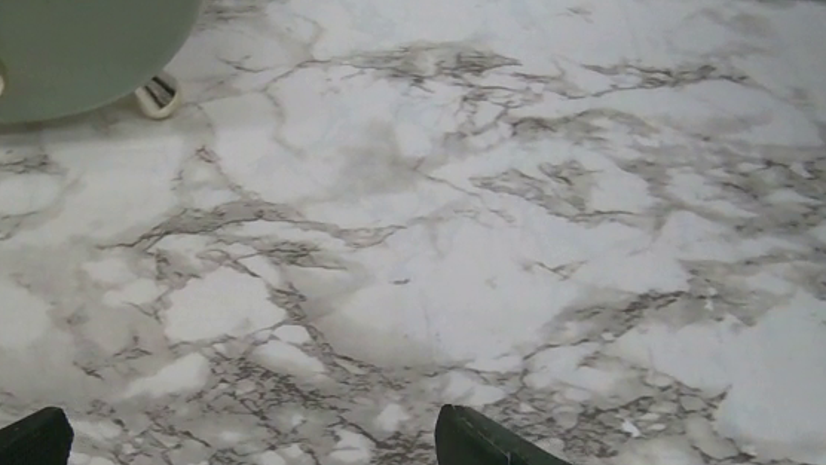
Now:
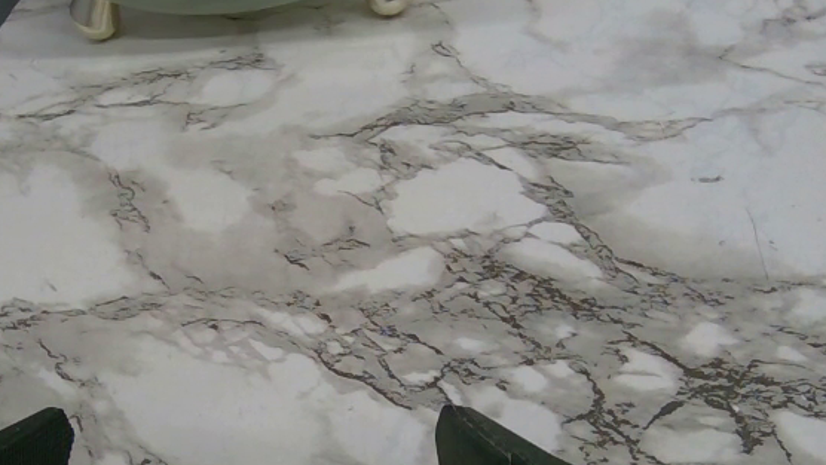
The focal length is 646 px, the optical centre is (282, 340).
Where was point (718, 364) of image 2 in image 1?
[397, 436]
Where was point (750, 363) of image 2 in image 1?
[417, 433]
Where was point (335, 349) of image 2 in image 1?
[128, 450]
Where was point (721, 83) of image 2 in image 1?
[414, 193]
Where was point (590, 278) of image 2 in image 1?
[316, 373]
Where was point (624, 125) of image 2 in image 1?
[344, 233]
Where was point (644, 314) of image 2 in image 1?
[352, 400]
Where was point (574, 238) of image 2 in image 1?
[305, 338]
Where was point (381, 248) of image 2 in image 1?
[160, 356]
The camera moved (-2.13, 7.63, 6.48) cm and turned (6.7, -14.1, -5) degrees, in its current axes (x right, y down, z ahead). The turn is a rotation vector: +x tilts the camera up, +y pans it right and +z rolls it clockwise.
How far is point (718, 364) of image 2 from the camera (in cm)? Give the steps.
In image 1: (397, 436)
Lens distortion: small
Without the rotation = (397, 436) rotated by (-6.7, 14.1, 5) degrees = (564, 544)
Parallax in y = 544 − 364 = 180 px
Pixels from centre = 544 − 340 = 204 px
Depth = (focal length × move down − pixels from centre × move ahead) ÷ parallax = (646 × 7.63 − 204 × 6.48) ÷ 180 = (4928.98 − 1321.92) ÷ 180 = 3607.06 ÷ 180 = 20.0 cm
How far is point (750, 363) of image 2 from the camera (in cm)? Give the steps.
In image 1: (417, 433)
Lens distortion: small
Without the rotation = (417, 433) rotated by (-6.7, 14.1, 5) degrees = (588, 544)
Parallax in y = 544 − 363 = 181 px
Pixels from centre = 544 − 340 = 204 px
Depth = (focal length × move down − pixels from centre × move ahead) ÷ parallax = (646 × 7.63 − 204 × 6.48) ÷ 181 = (4928.98 − 1321.92) ÷ 181 = 3607.06 ÷ 181 = 19.9 cm
